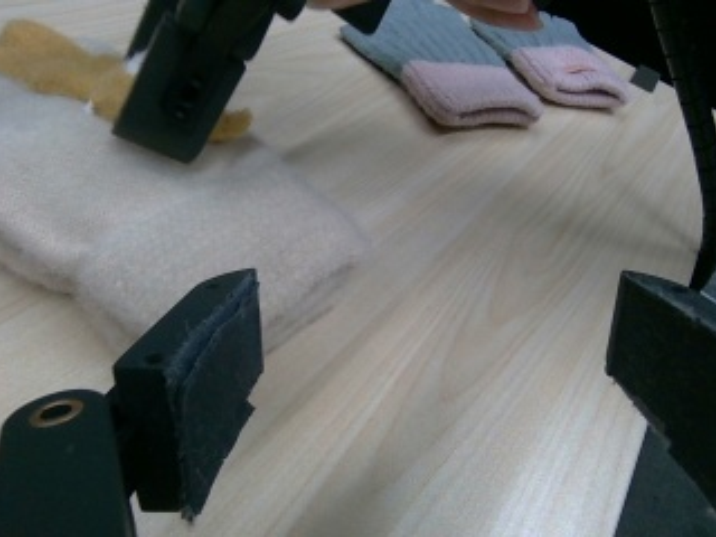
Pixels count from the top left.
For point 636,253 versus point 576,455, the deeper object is point 636,253.
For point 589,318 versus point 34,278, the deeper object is point 589,318.
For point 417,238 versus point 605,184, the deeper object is point 605,184.
